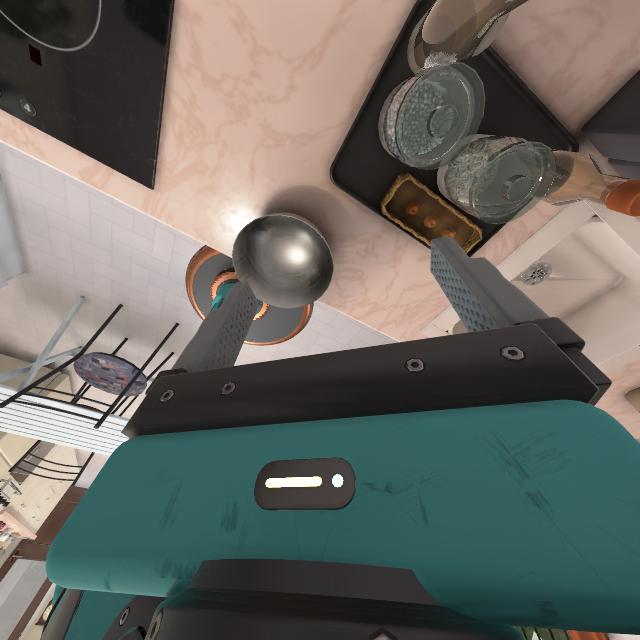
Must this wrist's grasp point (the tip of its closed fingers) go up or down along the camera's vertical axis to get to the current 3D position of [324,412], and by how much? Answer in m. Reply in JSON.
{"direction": "down", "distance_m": 0.048}

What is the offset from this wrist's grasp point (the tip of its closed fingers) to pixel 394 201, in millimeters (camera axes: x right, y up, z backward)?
(110, 162, -238)

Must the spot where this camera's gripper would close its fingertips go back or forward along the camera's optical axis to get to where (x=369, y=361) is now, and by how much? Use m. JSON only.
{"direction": "back", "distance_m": 0.087}

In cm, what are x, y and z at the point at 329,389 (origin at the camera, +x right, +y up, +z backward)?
(0.2, -1.7, -5.9)

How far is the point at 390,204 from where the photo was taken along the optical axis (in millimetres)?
391

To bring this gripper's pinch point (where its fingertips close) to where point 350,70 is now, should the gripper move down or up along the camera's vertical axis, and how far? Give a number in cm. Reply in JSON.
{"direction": "up", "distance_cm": 28.5}

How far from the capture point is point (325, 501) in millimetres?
41

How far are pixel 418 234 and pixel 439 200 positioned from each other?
5.6 centimetres

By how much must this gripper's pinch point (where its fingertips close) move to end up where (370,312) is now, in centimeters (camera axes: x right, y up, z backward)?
(10.4, -1.1, -39.2)

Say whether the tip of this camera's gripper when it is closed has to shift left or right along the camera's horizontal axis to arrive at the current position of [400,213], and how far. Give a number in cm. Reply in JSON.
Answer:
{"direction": "right", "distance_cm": 12.3}

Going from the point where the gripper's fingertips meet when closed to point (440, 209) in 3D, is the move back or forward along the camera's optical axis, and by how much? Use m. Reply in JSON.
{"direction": "forward", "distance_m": 0.242}

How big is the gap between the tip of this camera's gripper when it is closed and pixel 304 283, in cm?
33.5

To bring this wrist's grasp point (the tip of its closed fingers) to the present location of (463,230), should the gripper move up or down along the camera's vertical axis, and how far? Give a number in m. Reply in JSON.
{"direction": "up", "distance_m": 0.124}

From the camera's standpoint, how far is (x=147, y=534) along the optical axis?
0.146 feet

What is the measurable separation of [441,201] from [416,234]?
56 millimetres

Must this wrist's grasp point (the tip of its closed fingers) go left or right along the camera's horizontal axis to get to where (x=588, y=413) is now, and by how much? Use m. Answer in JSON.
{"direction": "right", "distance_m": 0.036}

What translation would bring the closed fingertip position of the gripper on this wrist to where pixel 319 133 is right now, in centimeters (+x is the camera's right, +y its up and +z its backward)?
(-1.0, 23.8, -19.4)

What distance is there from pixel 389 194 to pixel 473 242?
0.550 ft

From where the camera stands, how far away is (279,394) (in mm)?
62

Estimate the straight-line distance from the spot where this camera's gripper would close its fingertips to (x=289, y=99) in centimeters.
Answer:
32.2
